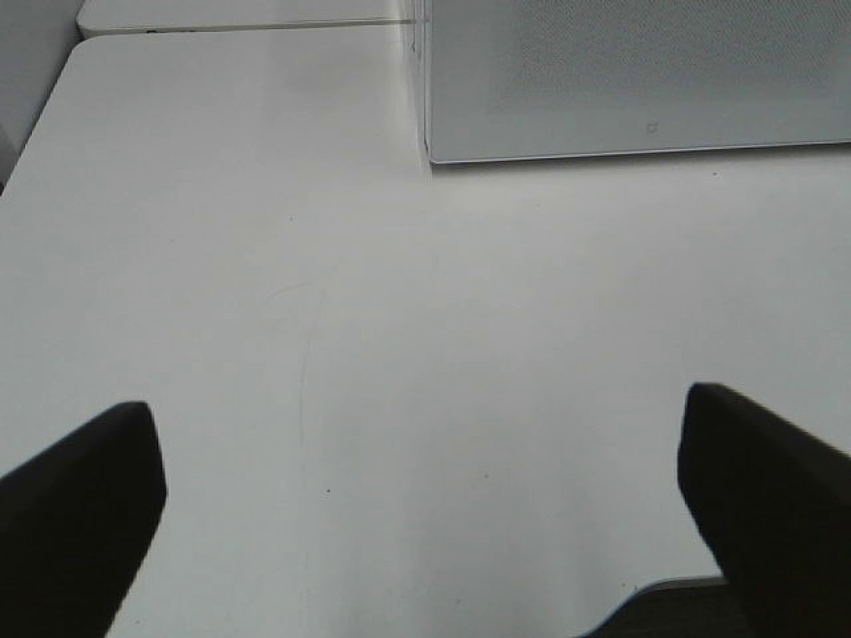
TCP move to the microwave located at [521, 79] (L/R, U/D, F/B) - 7.8 centimeters to the right, 4.6 centimeters up, 40.4 centimeters forward
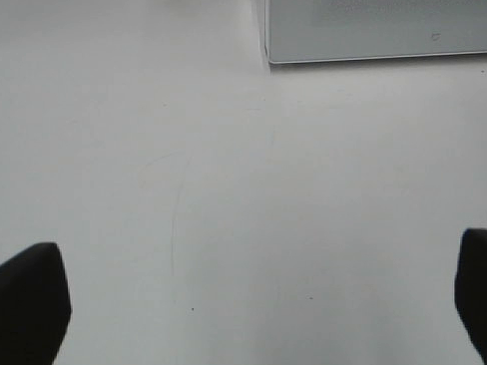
TCP move to the microwave located at [339, 0] (L/R, U/D, F/B) - 8.1 centimeters to the right, 4.6 centimeters up, 40.5 centimeters forward
